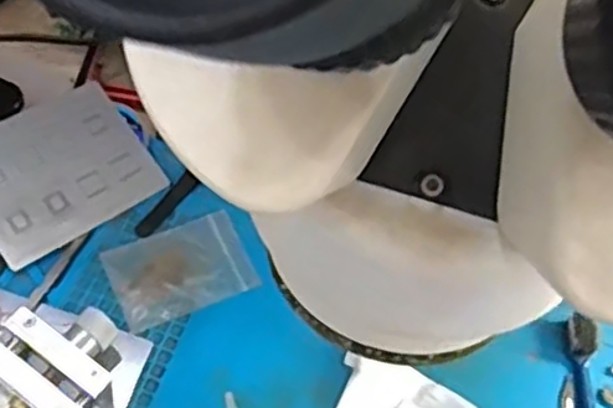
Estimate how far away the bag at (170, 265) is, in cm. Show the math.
Endpoints: (115, 295), (243, 246)
Real size: about 7.4 cm
Size in pixels = sqrt((243 - 115)^2 + (295 - 246)^2) = 137 px
Focal length: about 790 px
Distance from the camera = focal length * real size / size in pixels = 790 * 7.4 / 137 = 42.7 cm
